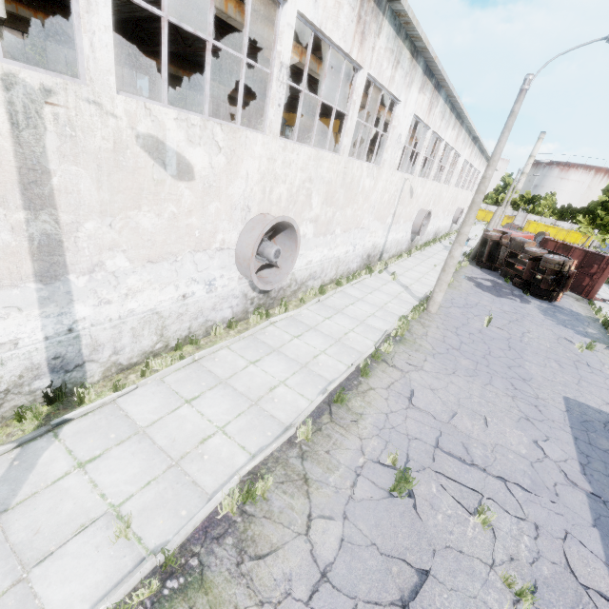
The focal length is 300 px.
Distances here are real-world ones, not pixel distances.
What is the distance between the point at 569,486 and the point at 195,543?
750 centimetres

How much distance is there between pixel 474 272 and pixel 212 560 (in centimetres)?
2388

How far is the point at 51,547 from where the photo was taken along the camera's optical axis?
3.88 metres

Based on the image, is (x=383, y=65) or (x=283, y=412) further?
(x=383, y=65)

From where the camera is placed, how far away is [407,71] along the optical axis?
1245cm

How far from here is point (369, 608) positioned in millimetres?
4008

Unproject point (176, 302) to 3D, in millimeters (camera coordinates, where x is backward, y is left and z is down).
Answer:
(-7344, 3087, -57)

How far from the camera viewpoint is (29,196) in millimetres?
4398

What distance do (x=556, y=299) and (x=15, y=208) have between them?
2455 centimetres

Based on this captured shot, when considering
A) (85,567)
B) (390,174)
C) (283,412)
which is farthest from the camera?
(390,174)

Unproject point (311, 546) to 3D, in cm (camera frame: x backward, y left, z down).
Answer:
(-452, -11, 359)

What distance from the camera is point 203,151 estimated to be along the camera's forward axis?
636 centimetres

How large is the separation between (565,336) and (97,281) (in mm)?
18591

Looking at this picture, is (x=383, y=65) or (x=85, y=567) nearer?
(x=85, y=567)

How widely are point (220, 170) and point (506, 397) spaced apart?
32.7 feet

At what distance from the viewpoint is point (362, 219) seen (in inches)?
573

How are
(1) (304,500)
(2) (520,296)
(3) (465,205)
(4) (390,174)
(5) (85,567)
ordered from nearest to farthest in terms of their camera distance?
(5) (85,567) < (1) (304,500) < (4) (390,174) < (2) (520,296) < (3) (465,205)

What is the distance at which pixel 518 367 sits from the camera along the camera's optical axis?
1074 cm

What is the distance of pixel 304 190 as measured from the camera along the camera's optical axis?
9859 millimetres

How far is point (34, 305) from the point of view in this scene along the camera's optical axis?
498 centimetres

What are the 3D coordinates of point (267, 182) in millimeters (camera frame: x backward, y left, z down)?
(-8297, 998, -3332)

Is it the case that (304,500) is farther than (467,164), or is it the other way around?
(467,164)

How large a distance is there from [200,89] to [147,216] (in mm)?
24550
